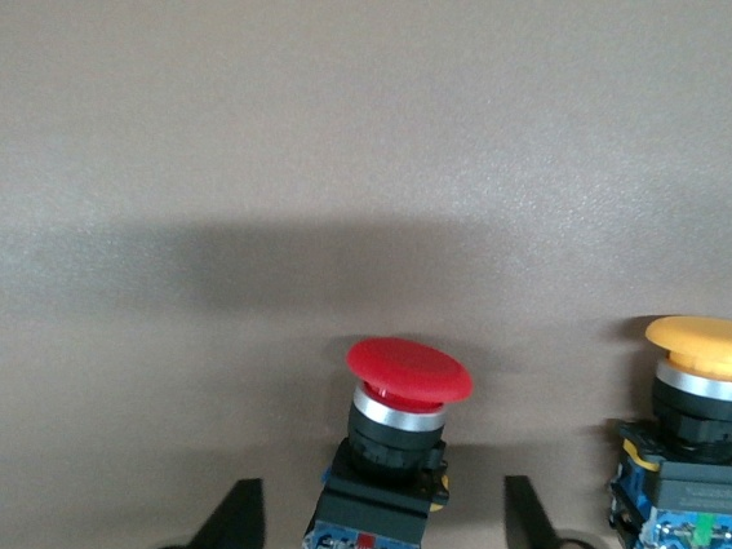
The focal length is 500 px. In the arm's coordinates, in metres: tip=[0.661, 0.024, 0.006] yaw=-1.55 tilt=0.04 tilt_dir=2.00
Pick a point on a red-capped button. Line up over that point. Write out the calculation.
Red-capped button: at (387, 481)
Spot straight below the gripper: (383, 494)
Error right in the image ≈ 0.002 m
Error up in the image ≈ 0.011 m
Image right, in the arm's axes = (cos(yaw), sin(yaw)) = (cos(-1.55), sin(-1.55)) = (0.021, -1.000)
Image up, in the arm's axes = (-sin(yaw), cos(yaw)) = (1.000, 0.021)
Move = error right * image right + error up * image up = 0.002 * (0.021, -1.000) + 0.011 * (1.000, 0.021) = (0.011, -0.002) m
Goal = tip + move = (0.661, 0.024) + (0.011, -0.002) = (0.672, 0.022) m
Distance to move = sqrt(0.011^2 + (-0.002)^2) = 0.011 m
Lined up before moving (within 0.02 m)? 0.011 < 0.02, so yes
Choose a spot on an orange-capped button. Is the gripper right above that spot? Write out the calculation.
Orange-capped button: at (700, 439)
Spot straight below the gripper: (383, 494)
Error right in the image ≈ 0.093 m
Error up in the image ≈ 0.025 m
Image right, in the arm's axes = (cos(yaw), sin(yaw)) = (cos(-1.55), sin(-1.55)) = (0.021, -1.000)
Image up, in the arm's axes = (-sin(yaw), cos(yaw)) = (1.000, 0.021)
Move = error right * image right + error up * image up = 0.093 * (0.021, -1.000) + 0.025 * (1.000, 0.021) = (0.027, -0.092) m
Goal = tip + move = (0.661, 0.024) + (0.027, -0.092) = (0.688, -0.068) m
Distance to move = sqrt(0.027^2 + (-0.092)^2) = 0.096 m
Lined up (within 0.02 m)? 0.096 >= 0.02, so no
